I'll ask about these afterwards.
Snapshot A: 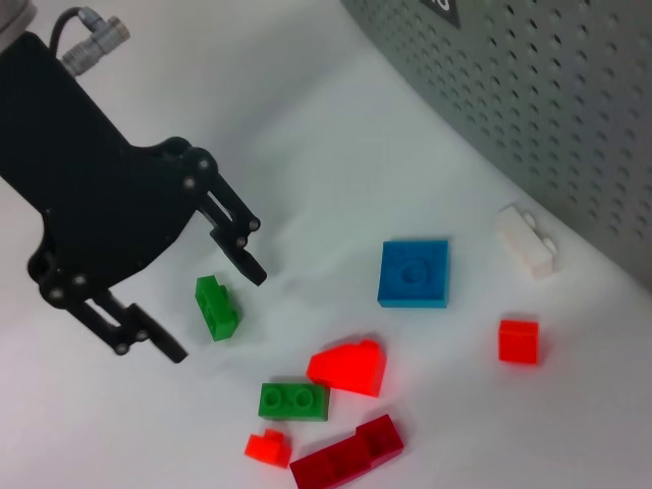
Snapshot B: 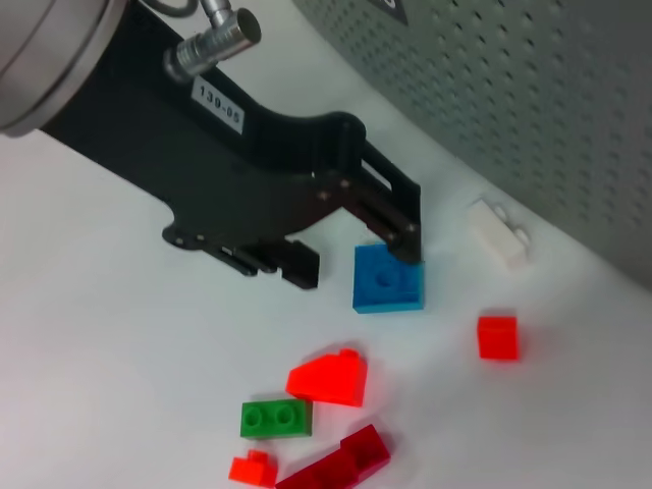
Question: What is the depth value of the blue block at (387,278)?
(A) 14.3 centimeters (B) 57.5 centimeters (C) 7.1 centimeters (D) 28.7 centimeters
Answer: D

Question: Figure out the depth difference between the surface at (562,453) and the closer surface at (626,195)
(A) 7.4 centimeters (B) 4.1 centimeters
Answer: B

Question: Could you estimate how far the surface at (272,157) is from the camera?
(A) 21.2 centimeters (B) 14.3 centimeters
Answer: A

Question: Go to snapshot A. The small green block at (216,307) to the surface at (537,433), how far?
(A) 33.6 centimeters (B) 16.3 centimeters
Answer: B

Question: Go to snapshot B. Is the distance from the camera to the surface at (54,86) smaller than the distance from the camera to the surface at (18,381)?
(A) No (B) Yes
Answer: B

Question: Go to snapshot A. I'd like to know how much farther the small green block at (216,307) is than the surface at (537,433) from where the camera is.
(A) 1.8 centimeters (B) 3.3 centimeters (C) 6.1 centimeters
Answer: C

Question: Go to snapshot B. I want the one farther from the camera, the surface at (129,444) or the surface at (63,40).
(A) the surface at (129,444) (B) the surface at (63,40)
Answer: A

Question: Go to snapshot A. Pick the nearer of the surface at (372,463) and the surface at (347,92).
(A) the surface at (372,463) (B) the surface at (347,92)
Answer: A

